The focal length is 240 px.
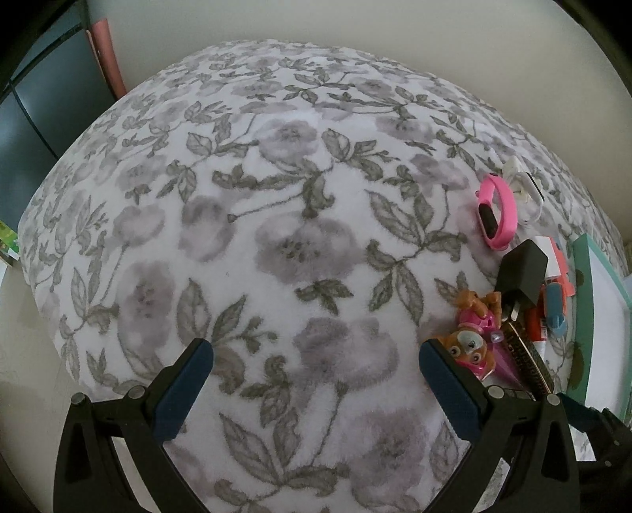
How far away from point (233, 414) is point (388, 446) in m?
0.10

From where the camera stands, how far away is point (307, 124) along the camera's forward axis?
227 millimetres

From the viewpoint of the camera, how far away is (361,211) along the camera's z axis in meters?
0.19

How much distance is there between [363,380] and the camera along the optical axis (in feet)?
0.46

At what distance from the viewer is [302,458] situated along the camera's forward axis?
0.12 metres

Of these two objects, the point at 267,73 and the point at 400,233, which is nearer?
the point at 400,233

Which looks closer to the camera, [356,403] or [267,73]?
[356,403]

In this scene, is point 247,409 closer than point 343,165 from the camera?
Yes

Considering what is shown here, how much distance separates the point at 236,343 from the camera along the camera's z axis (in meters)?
0.15

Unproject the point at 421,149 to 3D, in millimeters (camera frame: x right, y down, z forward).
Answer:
(116, -133, 222)

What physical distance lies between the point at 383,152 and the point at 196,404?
0.27 m

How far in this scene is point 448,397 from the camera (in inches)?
3.00

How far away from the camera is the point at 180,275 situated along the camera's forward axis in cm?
16.1

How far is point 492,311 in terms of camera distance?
13.9cm

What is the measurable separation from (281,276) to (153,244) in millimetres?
115

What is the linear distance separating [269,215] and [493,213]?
20.5 centimetres

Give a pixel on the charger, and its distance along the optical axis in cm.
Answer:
(521, 272), 13.2 cm

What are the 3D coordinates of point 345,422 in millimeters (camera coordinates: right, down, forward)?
(19, 94, 129)
